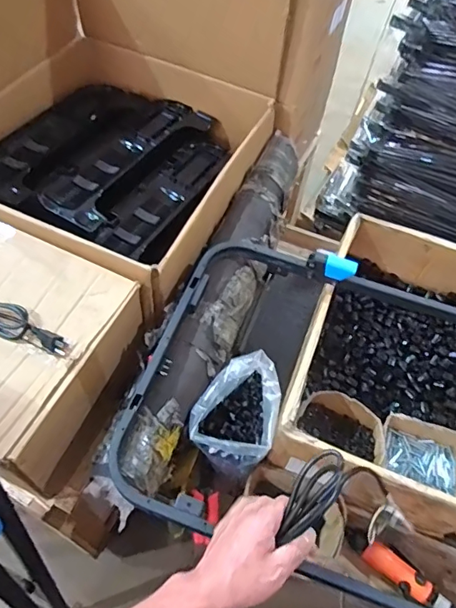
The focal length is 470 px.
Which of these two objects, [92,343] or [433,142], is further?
[433,142]

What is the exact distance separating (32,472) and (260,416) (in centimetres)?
37.0

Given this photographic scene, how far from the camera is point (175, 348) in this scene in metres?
0.79

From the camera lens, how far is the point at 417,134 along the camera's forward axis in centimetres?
157.8

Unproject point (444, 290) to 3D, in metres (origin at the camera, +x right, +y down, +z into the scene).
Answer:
(0.485, -0.030, 1.061)

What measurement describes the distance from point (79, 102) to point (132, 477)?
0.89 m

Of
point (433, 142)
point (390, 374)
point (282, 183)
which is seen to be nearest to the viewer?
point (390, 374)

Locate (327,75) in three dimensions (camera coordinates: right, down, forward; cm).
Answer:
(26.3, -60.3, 124.9)

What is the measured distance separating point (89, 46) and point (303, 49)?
513 millimetres

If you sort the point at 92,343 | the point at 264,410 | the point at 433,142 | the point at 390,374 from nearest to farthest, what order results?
1. the point at 92,343
2. the point at 264,410
3. the point at 390,374
4. the point at 433,142

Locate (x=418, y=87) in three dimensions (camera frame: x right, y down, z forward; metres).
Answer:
(0.580, -0.660, 1.441)

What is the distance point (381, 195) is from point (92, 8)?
1.15m

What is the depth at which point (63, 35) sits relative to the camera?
112.1 cm

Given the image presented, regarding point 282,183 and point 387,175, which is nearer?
point 282,183

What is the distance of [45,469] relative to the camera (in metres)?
0.73

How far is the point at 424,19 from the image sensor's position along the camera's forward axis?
1.31 meters

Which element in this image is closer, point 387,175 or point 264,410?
point 264,410

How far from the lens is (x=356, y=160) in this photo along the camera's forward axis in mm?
1737

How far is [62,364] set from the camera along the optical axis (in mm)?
715

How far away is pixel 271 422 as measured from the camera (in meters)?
0.78

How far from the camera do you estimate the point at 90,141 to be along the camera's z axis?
41.06 inches

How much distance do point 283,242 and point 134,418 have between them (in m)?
0.68

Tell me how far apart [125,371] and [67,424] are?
161 millimetres
